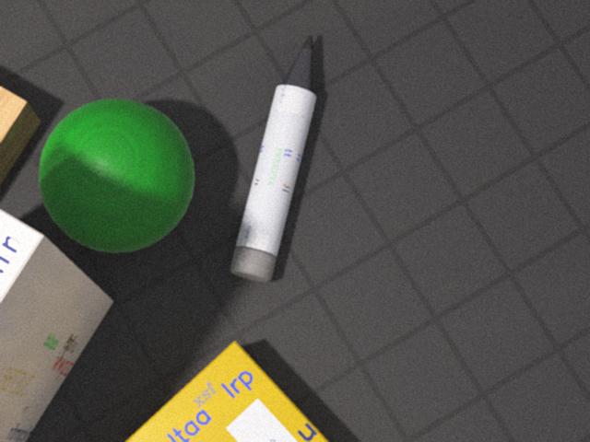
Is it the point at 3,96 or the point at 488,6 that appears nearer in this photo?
the point at 3,96

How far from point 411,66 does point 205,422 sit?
0.19 m

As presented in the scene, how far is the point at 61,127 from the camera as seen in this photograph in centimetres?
53.5

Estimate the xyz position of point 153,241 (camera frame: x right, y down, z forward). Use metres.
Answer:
(-0.061, 0.009, 0.547)

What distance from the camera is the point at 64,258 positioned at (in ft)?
1.49

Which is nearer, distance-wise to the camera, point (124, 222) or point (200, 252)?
point (124, 222)

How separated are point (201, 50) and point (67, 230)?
4.54 inches

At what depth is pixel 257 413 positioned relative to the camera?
0.54m

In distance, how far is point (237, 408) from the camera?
1.765 feet

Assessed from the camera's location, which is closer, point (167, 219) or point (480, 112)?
point (167, 219)

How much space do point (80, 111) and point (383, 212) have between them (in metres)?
0.14

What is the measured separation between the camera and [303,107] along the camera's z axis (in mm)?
574

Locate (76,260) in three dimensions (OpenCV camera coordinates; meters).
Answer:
(-0.099, 0.018, 0.578)

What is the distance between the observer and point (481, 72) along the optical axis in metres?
0.59

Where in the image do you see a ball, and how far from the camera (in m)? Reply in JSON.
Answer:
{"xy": [116, 175], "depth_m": 0.518}

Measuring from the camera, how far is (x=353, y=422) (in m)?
0.56

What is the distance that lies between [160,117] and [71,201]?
2.08 inches

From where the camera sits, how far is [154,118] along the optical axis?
53.6 cm
